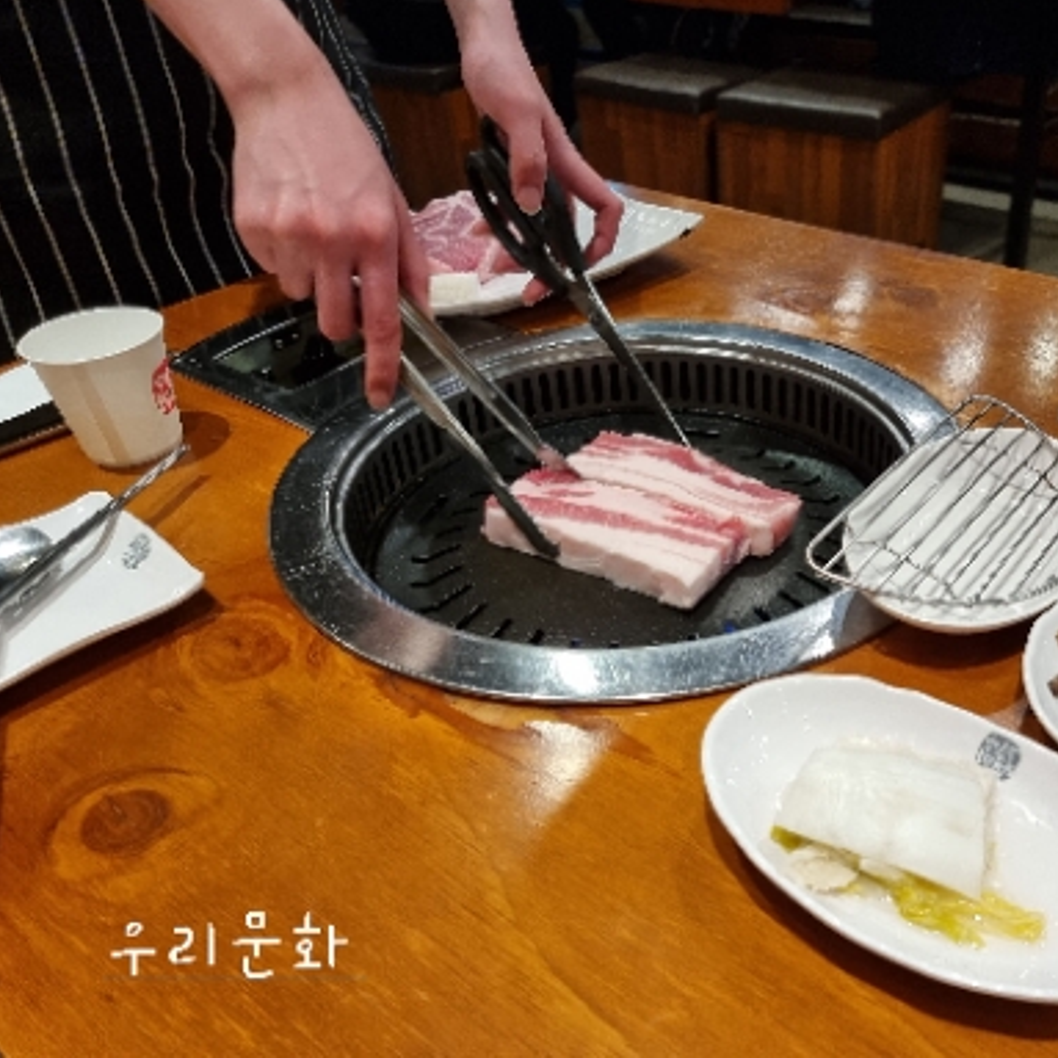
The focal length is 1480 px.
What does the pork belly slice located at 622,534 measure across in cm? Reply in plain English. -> The pork belly slice located at 622,534: about 4.7 centimetres.
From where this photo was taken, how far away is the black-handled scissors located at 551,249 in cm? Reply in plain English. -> The camera is 87.9 centimetres from the black-handled scissors located at 551,249.
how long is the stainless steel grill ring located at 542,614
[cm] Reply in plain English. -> close to 35.4 centimetres
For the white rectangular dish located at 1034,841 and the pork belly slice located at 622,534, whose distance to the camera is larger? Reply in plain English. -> The pork belly slice is the farther one.
